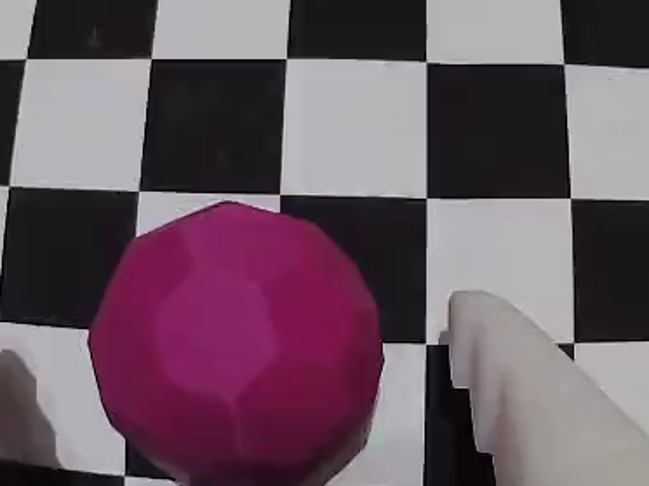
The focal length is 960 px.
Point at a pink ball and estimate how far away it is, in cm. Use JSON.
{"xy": [237, 342], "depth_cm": 9.7}
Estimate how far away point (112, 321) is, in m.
0.102
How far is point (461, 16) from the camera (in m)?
0.140
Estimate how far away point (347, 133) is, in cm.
13.5
